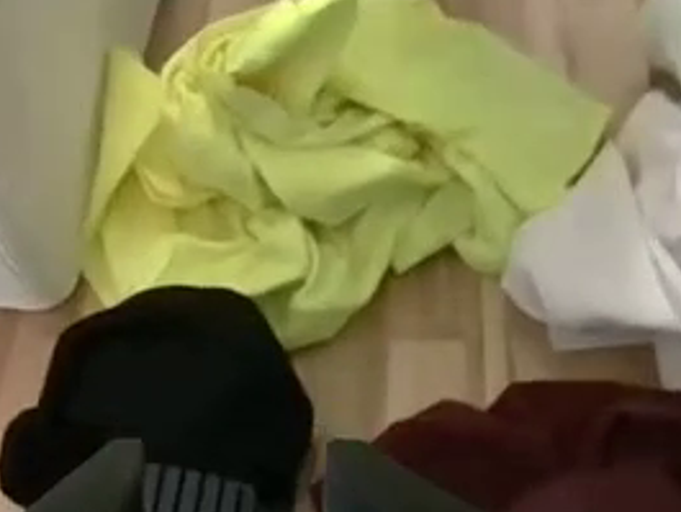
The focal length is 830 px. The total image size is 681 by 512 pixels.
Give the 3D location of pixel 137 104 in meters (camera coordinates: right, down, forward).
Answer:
(-0.117, -0.087, 0.476)

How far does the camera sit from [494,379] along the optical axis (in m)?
0.41

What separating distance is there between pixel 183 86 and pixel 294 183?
0.07 m

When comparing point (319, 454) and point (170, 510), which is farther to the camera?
point (319, 454)

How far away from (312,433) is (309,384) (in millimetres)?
27

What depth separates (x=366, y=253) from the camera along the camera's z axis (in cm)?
42.9

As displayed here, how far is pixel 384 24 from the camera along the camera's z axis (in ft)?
1.33

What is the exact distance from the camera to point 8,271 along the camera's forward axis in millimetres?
422

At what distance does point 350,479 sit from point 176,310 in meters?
0.29

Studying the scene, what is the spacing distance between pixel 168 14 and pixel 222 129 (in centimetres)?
26.4

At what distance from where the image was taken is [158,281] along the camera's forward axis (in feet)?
1.39

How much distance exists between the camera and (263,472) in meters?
0.36

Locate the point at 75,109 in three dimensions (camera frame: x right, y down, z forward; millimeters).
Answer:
(-146, -82, 450)

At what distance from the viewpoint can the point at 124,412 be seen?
0.35 meters

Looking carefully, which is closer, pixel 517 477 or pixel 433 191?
pixel 517 477

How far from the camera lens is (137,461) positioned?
0.309ft

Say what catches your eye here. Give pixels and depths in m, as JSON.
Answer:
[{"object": "small black garment", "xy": [173, 397], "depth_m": 0.353}]
